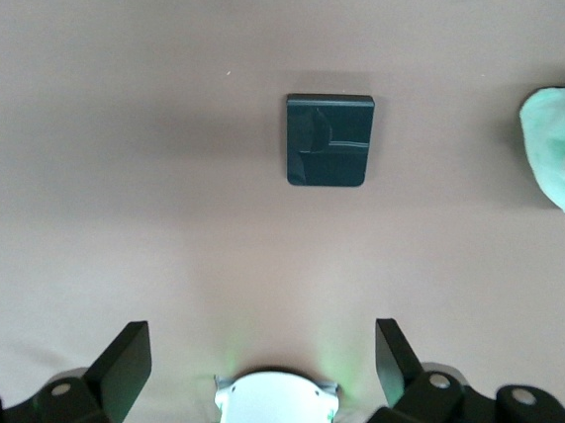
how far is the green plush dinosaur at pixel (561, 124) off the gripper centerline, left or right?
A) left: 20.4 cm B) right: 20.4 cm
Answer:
B
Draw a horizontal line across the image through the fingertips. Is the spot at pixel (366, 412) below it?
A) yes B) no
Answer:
A
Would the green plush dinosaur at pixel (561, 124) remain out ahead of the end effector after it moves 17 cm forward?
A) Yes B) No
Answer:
B
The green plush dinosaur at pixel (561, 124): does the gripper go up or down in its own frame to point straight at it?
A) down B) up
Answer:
B
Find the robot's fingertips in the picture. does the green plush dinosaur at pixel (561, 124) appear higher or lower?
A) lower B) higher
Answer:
B
